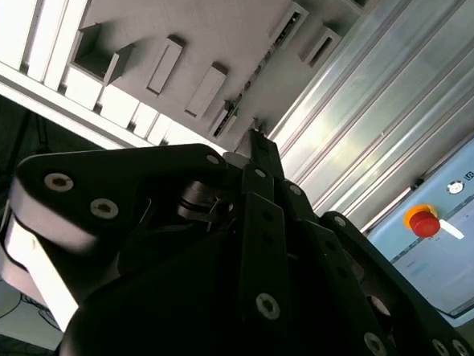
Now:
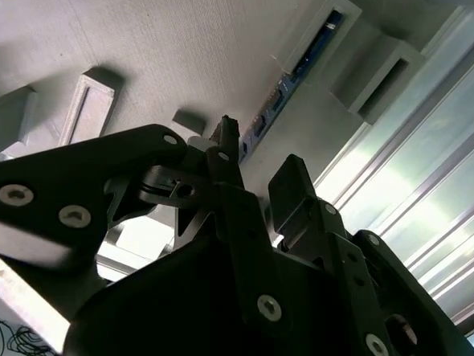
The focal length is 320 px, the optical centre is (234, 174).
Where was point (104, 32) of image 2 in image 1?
[178, 16]
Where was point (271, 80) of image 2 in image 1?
[264, 46]
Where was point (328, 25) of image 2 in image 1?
[292, 19]
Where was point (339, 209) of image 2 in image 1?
[303, 130]
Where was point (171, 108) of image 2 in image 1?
[210, 60]
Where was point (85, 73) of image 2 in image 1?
[167, 37]
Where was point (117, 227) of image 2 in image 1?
hidden
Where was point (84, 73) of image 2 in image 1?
[167, 37]
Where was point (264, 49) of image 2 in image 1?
[262, 29]
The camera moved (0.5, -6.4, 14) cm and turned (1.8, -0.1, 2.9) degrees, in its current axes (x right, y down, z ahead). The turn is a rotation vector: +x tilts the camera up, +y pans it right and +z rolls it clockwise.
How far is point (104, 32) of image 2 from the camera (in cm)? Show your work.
Match in image 1: (178, 16)
Lens distortion: small
Corrected for the turn = (178, 16) rotated by (-1.8, 0.1, -2.9) degrees = (172, 31)
Disparity in x = 172 − 104 = 68 px
Pixels from centre = 172 − 234 = -62 px
Depth = (focal length × move right − pixels from centre × move ahead) ÷ disparity = (320 × 0.5 − (-62) × 14) ÷ 68 = (160 − (-868)) ÷ 68 = 1028 ÷ 68 = 15.1 cm
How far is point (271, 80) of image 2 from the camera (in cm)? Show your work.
Match in image 1: (264, 46)
Lens distortion: small
Corrected for the turn = (264, 46) rotated by (-1.8, 0.1, -2.9) degrees = (258, 56)
Disparity in y = 56 − 80 = -24 px
Pixels from centre = 56 − 174 = -118 px
Depth = (focal length × move down − pixels from centre × move ahead) ÷ disparity = (320 × (-6.4) − (-118) × 14) ÷ (-24) = (-2048 − (-1652)) ÷ (-24) = -396 ÷ (-24) = 16.5 cm
